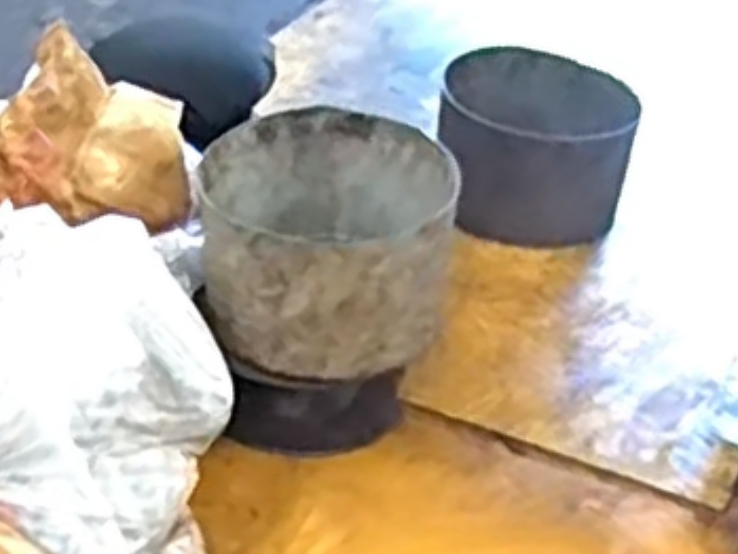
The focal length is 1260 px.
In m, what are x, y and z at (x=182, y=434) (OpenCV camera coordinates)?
(-0.189, 0.161, 1.272)

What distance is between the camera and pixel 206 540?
1301 mm

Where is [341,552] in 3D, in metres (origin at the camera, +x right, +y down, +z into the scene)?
(-0.029, 0.286, 1.316)

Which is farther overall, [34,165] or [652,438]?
[652,438]

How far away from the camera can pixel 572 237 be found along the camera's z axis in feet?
6.010

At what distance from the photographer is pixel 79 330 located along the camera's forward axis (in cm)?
122.5

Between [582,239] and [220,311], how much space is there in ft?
2.162

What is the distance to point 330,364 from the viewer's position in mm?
1359

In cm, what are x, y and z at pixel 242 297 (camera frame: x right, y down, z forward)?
(-13.6, 2.2, 134.4)

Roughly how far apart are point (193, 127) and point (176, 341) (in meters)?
0.288

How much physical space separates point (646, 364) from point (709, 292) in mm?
211

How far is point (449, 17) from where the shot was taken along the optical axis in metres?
2.471

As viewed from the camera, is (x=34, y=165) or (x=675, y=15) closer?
(x=34, y=165)

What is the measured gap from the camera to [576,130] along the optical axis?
5.800ft

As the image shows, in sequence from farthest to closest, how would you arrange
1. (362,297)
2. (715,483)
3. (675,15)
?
(675,15) → (715,483) → (362,297)

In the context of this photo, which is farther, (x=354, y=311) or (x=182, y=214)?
(x=182, y=214)

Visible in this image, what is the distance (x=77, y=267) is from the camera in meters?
1.263

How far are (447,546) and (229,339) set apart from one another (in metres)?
0.317

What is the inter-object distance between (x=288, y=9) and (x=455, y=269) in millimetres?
915

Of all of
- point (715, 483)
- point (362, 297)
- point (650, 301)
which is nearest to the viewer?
point (362, 297)

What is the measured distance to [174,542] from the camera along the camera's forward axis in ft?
3.999

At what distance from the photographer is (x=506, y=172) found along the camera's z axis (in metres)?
1.745

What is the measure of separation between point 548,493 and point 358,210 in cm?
39.0
